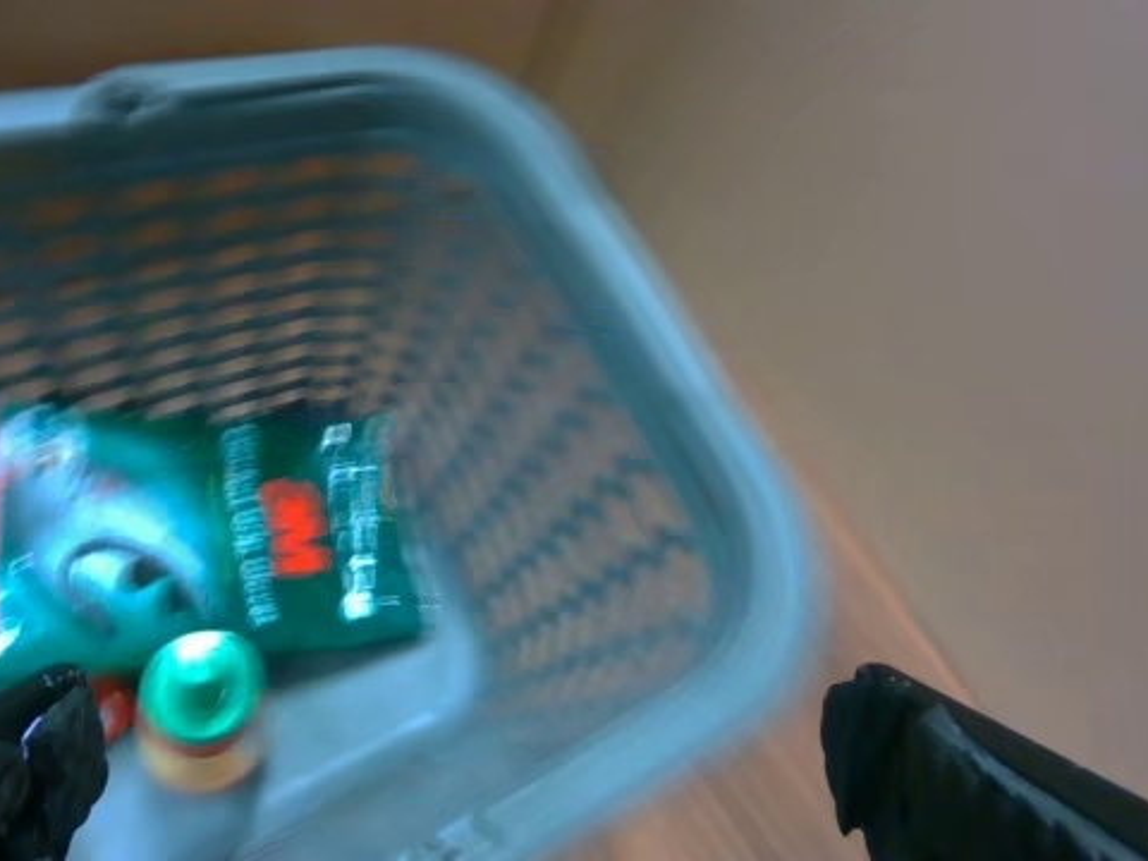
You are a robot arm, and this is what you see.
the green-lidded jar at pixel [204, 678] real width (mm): 48
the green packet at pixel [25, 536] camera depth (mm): 340
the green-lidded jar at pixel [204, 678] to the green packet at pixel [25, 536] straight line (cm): 10.3
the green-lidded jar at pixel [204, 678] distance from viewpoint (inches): 12.9
